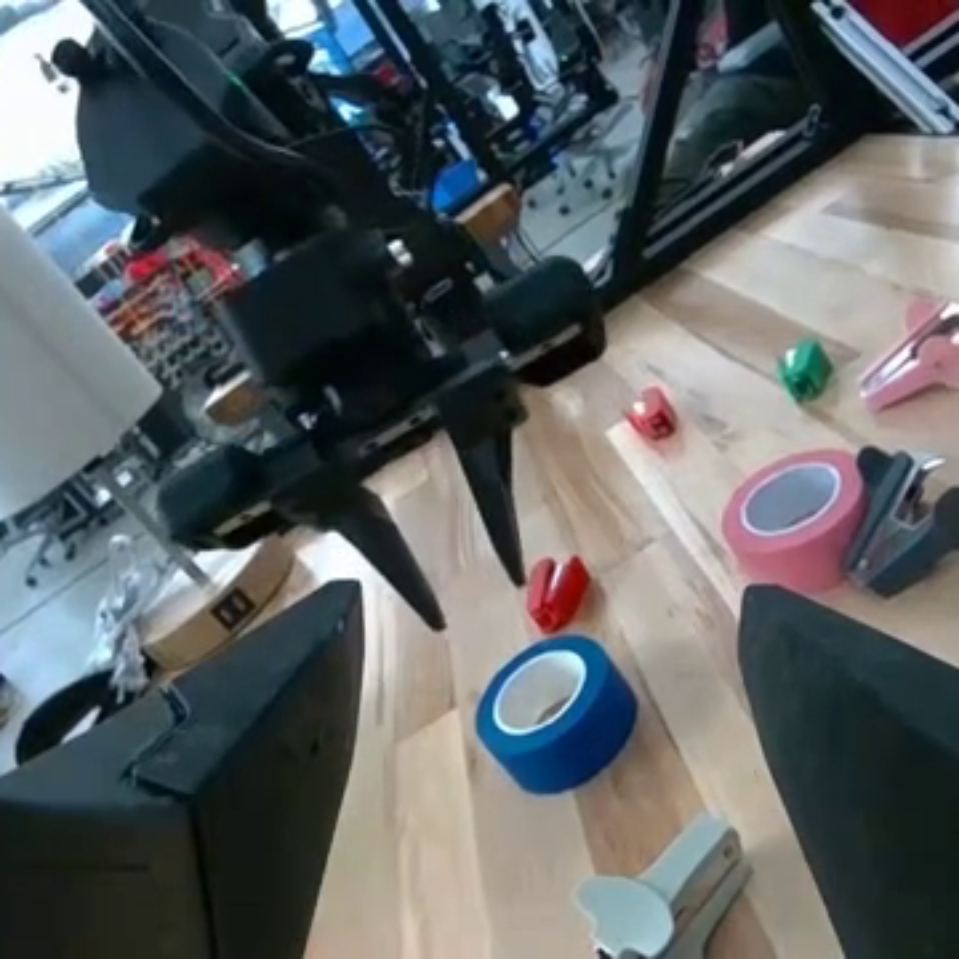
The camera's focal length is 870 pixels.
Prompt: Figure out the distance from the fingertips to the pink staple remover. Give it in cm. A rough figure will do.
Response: The separation between the fingertips and the pink staple remover measures 34 cm.

